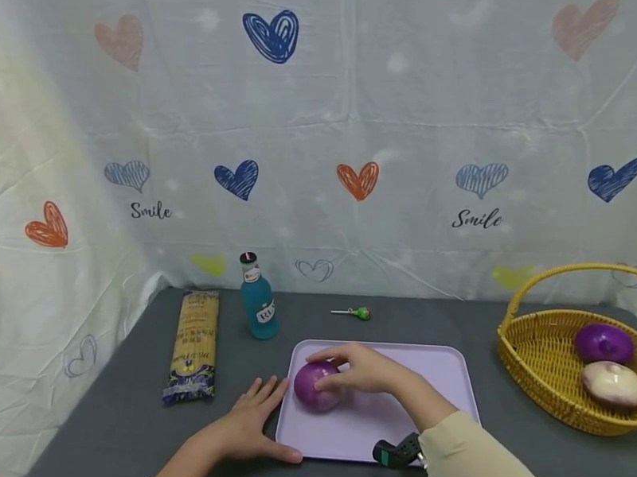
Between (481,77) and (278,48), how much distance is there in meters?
0.285

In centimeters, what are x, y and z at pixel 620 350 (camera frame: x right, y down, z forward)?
(47.2, 19.4, 58.2)

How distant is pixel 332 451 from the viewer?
543 mm

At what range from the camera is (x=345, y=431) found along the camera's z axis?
22.51 inches

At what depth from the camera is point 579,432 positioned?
0.556 meters

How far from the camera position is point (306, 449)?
0.548 meters

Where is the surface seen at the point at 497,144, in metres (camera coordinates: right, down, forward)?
(0.277, -0.161, 0.572)

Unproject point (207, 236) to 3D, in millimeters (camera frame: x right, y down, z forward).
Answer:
(-226, -4, 773)

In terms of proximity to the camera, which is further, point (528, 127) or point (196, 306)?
point (196, 306)

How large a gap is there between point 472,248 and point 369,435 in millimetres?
396

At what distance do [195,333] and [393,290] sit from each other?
16.08 inches

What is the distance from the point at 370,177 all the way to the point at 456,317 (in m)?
0.364

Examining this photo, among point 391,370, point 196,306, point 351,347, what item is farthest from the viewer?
point 196,306

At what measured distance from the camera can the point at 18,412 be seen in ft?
1.769

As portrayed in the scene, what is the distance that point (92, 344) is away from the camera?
67.9 cm

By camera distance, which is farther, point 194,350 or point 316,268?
point 316,268

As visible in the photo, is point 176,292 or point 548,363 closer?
point 548,363

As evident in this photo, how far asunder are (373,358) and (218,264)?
426mm

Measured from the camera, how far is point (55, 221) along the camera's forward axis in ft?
1.942

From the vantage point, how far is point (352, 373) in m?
0.538

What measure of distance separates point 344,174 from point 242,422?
1.434 feet

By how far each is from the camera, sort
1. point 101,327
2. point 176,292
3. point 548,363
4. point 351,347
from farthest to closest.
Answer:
1. point 176,292
2. point 101,327
3. point 548,363
4. point 351,347

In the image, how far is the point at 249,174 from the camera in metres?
0.658
